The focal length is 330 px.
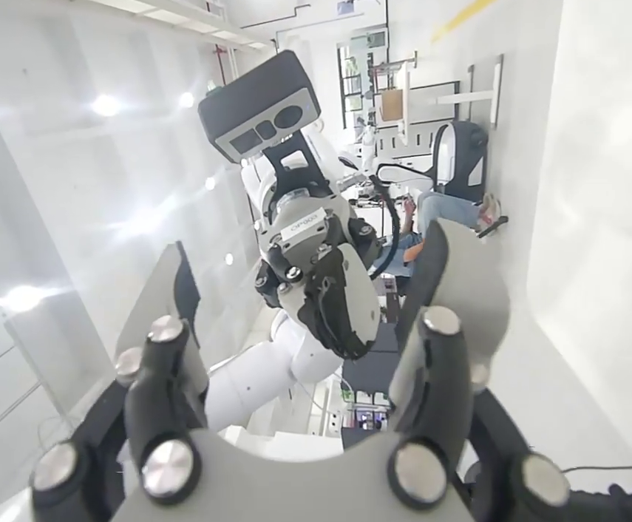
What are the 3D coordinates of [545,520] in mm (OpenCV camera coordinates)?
(43, 49, 70)

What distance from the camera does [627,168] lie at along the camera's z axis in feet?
0.926

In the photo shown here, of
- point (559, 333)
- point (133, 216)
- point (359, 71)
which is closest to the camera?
point (559, 333)

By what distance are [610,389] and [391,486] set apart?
14.55 inches

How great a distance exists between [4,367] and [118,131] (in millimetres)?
3348

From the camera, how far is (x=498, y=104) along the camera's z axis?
2407 millimetres

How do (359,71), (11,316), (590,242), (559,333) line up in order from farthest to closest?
1. (359,71)
2. (11,316)
3. (559,333)
4. (590,242)

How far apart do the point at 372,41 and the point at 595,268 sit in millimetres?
7097

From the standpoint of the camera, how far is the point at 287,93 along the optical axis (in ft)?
0.553

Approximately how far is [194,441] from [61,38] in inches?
233.80

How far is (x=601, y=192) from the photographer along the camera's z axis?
0.317 m

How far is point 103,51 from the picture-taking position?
4372 mm

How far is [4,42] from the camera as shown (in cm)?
343.9

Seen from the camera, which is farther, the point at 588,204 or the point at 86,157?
the point at 86,157

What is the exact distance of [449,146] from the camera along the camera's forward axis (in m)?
2.766

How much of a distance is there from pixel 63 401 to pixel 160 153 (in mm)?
3818

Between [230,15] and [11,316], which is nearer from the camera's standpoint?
[11,316]

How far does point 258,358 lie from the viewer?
1.695 feet

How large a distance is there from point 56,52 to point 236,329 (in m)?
5.329

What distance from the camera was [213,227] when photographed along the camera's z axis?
6.289m

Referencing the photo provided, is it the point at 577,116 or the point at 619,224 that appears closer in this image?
the point at 619,224

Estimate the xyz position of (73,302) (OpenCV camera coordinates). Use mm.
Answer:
(-3224, 536, 4208)

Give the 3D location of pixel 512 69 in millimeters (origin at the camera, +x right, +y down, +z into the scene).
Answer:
(1268, -1257, 2123)
